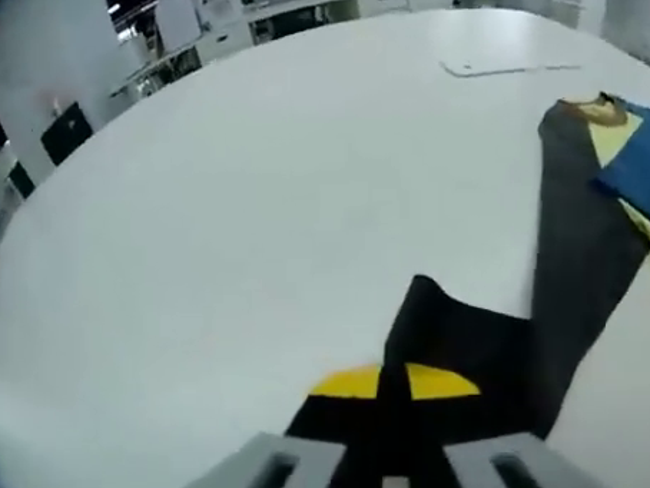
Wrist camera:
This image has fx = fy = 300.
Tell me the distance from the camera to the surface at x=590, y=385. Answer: Roughly 103 mm.
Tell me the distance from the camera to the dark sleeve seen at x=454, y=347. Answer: Roughly 133 mm.
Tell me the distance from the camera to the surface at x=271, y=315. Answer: Roughly 192 mm.
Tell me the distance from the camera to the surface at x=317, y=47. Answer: Roughly 579 mm.
